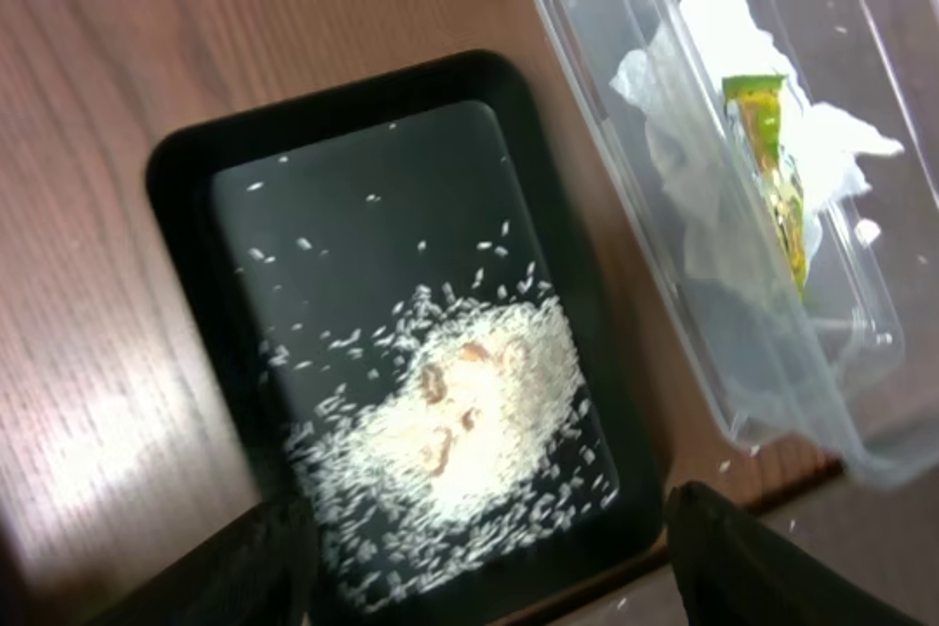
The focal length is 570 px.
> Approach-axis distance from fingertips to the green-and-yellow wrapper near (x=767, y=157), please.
Something like 26.1 cm.
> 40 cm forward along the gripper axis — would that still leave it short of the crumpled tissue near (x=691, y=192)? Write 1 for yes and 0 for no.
0
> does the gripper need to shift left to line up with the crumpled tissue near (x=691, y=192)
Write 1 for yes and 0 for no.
0
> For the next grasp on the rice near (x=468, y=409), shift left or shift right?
Hmm, left.
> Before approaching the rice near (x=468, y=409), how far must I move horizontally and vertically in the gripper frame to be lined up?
Aligning the claw with the rice near (x=468, y=409) in the gripper frame takes 1.0 cm to the left and 10.7 cm down.
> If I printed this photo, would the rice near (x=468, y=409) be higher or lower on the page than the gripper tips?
The rice near (x=468, y=409) is higher in the photo.
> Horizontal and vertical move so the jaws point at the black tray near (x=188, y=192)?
Jog 15.0 cm to the left and 0.3 cm up.
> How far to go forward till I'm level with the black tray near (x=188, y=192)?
20.8 cm forward.
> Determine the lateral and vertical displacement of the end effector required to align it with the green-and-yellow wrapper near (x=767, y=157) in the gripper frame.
16.1 cm to the right and 1.1 cm up.
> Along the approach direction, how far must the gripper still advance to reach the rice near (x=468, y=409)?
It's 17.9 cm.
